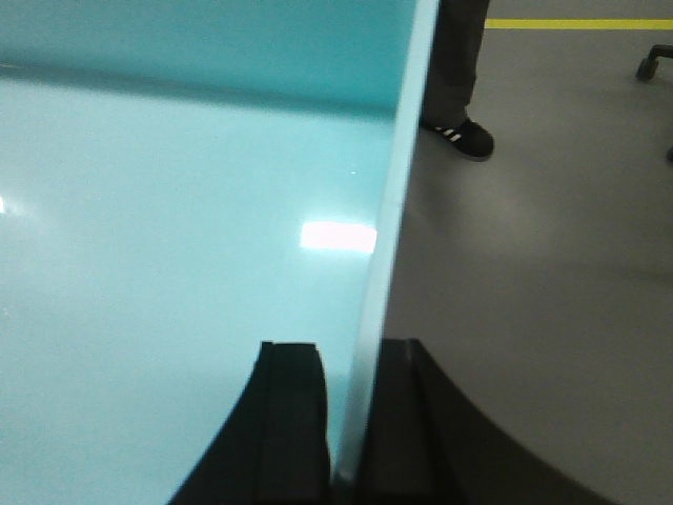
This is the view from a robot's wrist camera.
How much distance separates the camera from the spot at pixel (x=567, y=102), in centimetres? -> Around 176.3 cm.
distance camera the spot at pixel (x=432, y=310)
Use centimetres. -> Around 136.8 cm.
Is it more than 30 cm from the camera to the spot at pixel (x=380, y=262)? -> No.
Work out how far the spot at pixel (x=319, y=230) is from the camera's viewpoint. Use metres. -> Around 0.231 m.
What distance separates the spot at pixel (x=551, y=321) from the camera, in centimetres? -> Around 127.9 cm.
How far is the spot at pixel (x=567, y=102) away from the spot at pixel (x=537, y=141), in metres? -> Around 0.210 m.
